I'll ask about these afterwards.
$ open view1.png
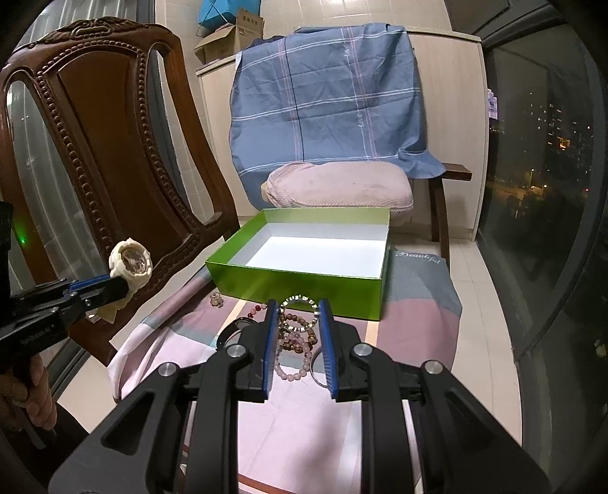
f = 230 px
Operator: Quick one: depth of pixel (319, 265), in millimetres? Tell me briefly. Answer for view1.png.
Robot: I'd estimate 418 millimetres.
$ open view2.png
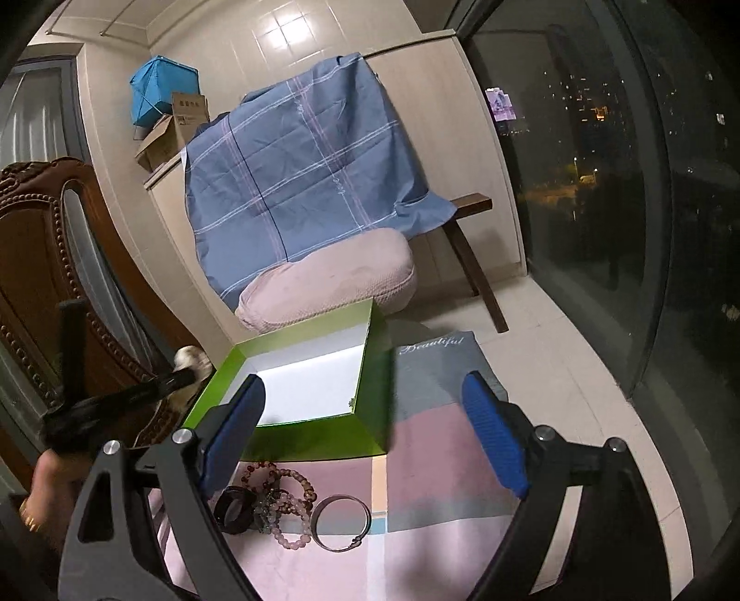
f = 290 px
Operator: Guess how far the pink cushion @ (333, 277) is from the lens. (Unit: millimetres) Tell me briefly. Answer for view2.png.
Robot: It's 539 millimetres away.
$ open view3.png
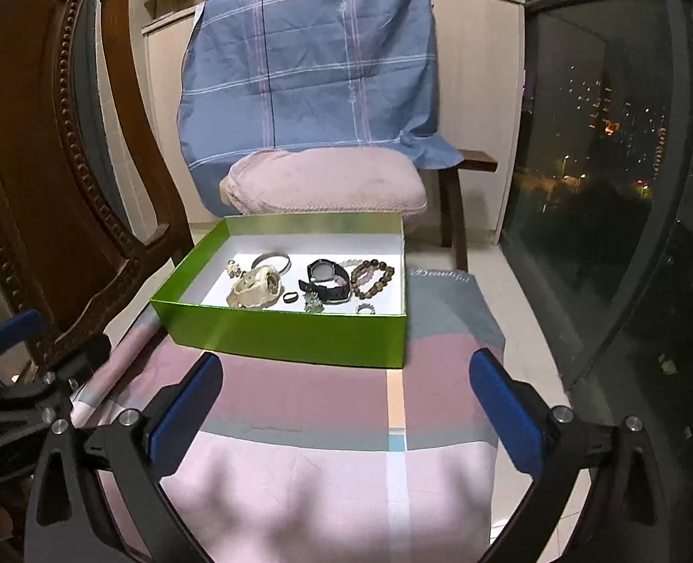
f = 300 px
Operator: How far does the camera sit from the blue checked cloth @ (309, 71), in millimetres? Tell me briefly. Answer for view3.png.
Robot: It's roughly 836 millimetres from the lens.
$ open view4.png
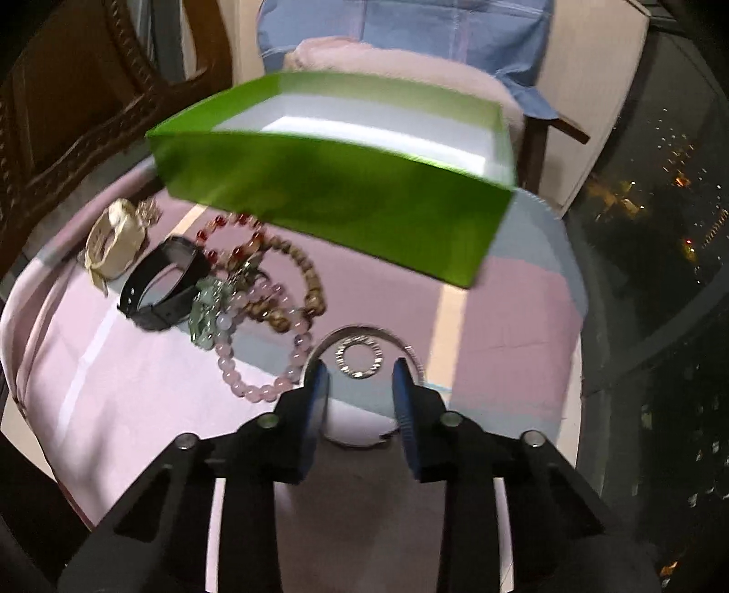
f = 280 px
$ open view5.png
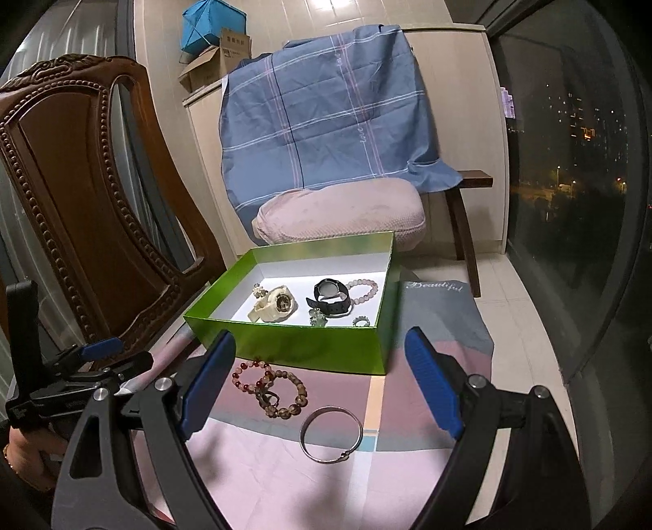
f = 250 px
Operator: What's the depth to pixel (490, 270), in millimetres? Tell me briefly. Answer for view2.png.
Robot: It's 1160 millimetres away.
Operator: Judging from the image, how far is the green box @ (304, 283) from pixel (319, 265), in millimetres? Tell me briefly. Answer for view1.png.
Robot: It comes to 125 millimetres.
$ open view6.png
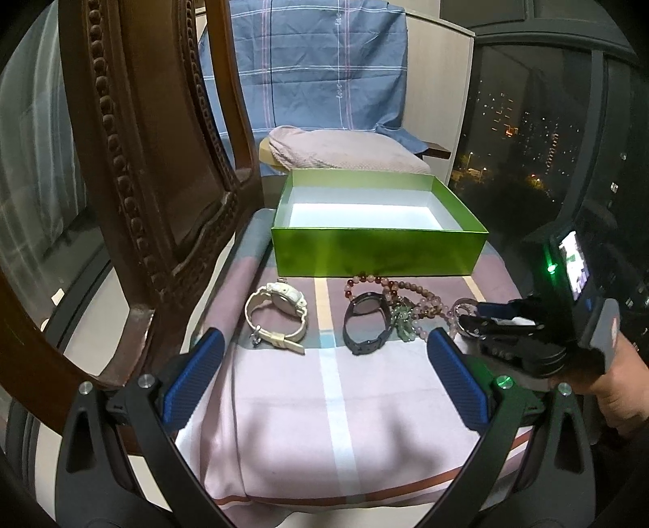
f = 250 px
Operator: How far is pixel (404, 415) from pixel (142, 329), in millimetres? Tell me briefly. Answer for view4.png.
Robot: About 160 millimetres apart.
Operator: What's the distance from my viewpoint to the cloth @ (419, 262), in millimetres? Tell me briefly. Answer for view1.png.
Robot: The cloth @ (419, 262) sits about 368 millimetres away.
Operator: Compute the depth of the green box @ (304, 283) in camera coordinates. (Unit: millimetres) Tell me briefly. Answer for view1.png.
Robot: 298 millimetres, roughly.
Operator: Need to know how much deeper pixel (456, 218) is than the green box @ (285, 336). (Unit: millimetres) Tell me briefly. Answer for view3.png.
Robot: Around 652 millimetres, I think.
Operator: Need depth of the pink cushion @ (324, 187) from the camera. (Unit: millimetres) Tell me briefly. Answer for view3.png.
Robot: It's 480 millimetres away.
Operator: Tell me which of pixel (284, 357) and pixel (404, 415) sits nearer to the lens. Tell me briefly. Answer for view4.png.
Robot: Pixel (404, 415), by the look of it.
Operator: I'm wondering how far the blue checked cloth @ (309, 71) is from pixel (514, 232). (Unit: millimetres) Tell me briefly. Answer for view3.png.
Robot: They're about 1026 millimetres apart.
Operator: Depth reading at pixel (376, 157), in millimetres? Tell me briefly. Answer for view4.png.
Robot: Its depth is about 119 millimetres.
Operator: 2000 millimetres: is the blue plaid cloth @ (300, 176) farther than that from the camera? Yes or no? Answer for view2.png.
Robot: no
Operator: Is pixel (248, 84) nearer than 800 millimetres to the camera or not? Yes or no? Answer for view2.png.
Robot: no
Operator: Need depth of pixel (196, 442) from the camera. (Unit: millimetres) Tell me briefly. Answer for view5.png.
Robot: Approximately 204 millimetres.
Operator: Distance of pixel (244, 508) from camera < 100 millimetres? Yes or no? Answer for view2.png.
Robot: no
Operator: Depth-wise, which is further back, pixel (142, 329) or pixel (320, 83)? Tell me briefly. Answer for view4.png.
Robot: Pixel (320, 83), it's more distant.
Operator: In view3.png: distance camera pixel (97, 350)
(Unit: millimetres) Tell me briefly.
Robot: The depth is 110 millimetres.
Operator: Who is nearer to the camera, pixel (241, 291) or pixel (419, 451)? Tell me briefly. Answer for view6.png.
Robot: Pixel (419, 451), I think.
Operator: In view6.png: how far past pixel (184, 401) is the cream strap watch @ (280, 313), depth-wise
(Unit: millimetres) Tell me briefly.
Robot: Estimated 200 millimetres.
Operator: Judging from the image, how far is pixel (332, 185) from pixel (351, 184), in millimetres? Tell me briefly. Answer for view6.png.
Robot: Close to 34 millimetres.
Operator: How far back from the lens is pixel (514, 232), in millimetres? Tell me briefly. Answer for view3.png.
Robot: Approximately 1103 millimetres.
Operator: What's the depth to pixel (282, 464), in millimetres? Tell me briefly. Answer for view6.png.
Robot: Looks like 141 millimetres.
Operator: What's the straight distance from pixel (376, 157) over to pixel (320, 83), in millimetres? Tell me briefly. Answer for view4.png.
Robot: Roughly 246 millimetres in a straight line.
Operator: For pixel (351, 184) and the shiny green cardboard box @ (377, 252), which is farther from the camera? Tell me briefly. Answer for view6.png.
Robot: Pixel (351, 184) is the more distant one.
